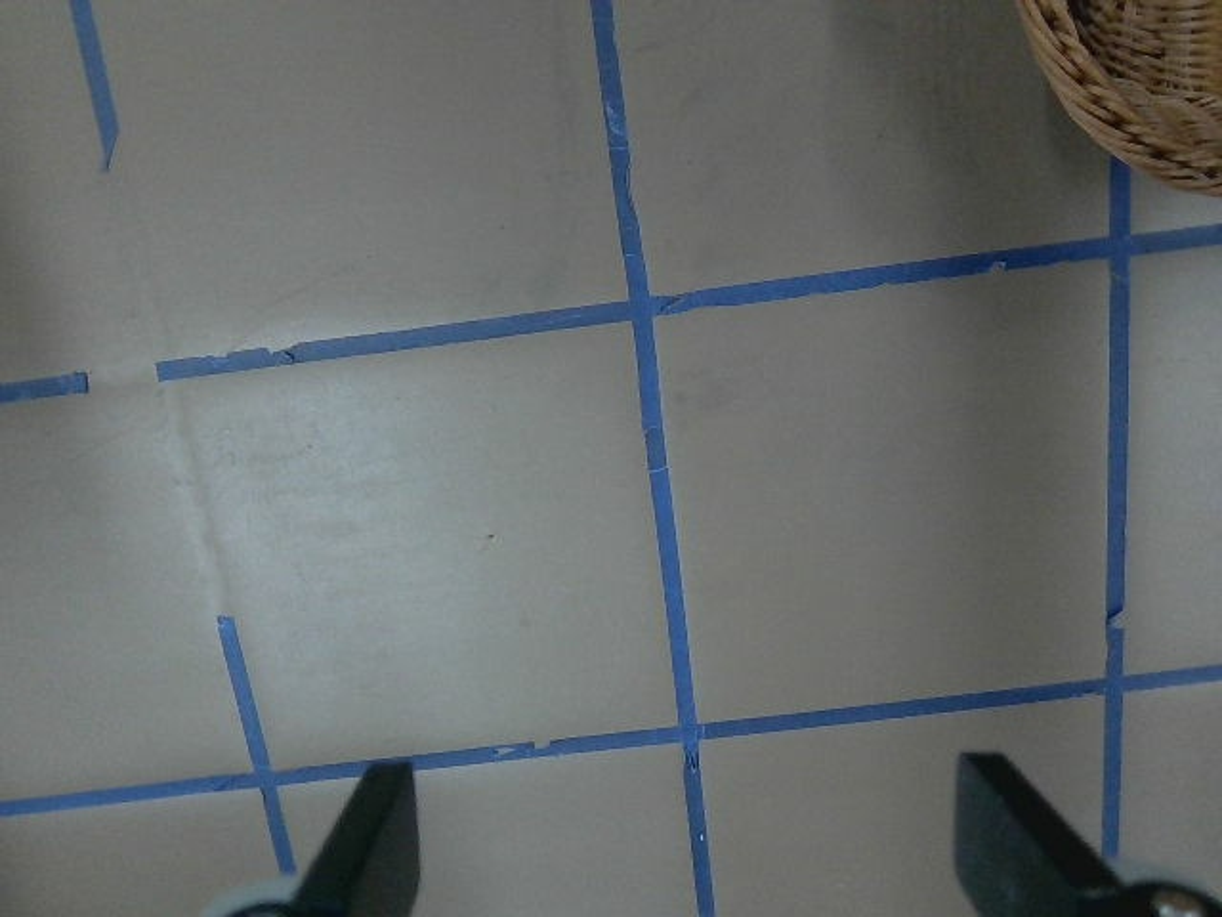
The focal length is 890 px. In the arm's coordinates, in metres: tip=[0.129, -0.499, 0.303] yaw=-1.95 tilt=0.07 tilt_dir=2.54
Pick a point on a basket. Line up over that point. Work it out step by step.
Basket: pixel (1131, 67)
Going straight down, the gripper lands at: (647, 464)
Error right in the image: about 0.221 m
Error up in the image: about 0.185 m
Image right, in the arm's axes = (cos(yaw), sin(yaw)) = (cos(-1.95), sin(-1.95)) = (-0.370, -0.929)
Image up, in the arm's axes = (-sin(yaw), cos(yaw)) = (0.929, -0.370)
Move = error right * image right + error up * image up = 0.221 * (-0.370, -0.929) + 0.185 * (0.929, -0.370) = (0.090, -0.274) m
Goal = tip + move = (0.129, -0.499) + (0.090, -0.274) = (0.219, -0.773) m
Distance to move = sqrt(0.090^2 + (-0.274)^2) = 0.288 m
Lined up already (within 0.02 m)? 0.288 >= 0.02, so no
